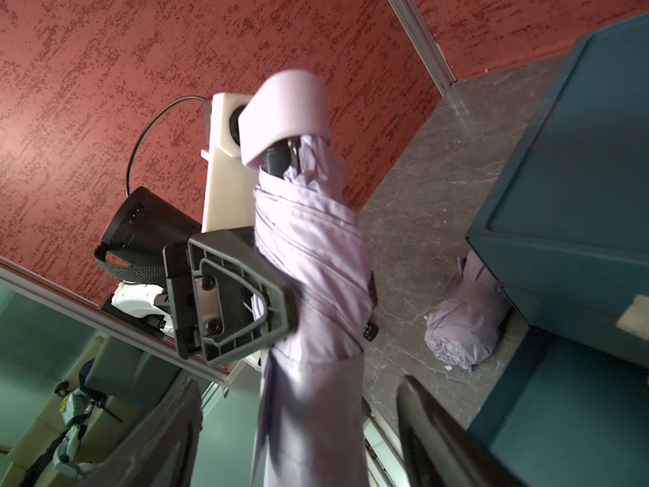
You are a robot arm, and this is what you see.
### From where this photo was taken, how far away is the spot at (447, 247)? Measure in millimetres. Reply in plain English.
The range from the camera to the spot at (447, 247) is 514 millimetres.

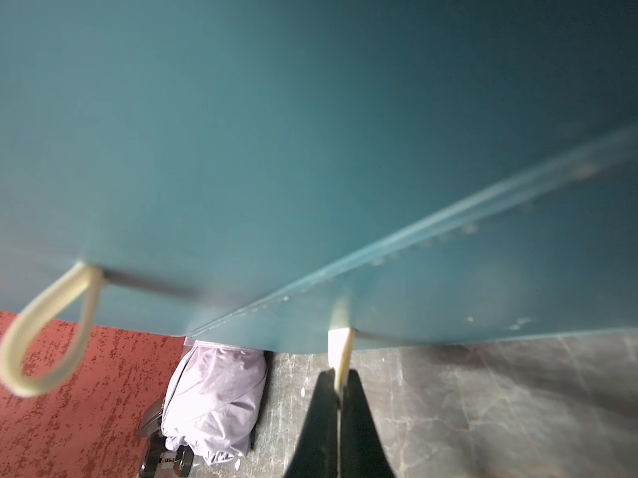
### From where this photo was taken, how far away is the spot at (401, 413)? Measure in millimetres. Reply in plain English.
The range from the camera to the spot at (401, 413) is 108 millimetres.

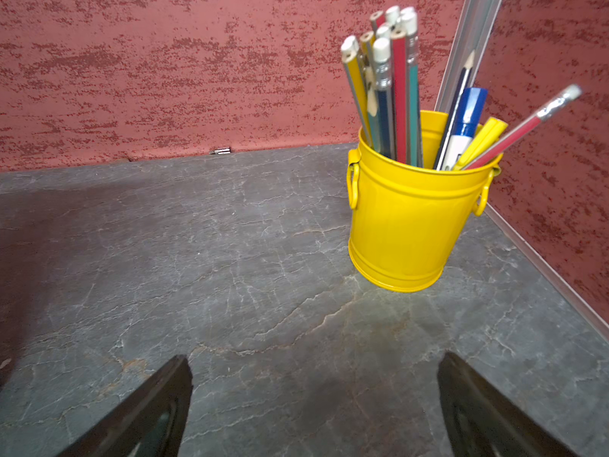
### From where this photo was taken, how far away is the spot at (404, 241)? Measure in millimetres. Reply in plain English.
The range from the camera to the spot at (404, 241) is 189 millimetres.

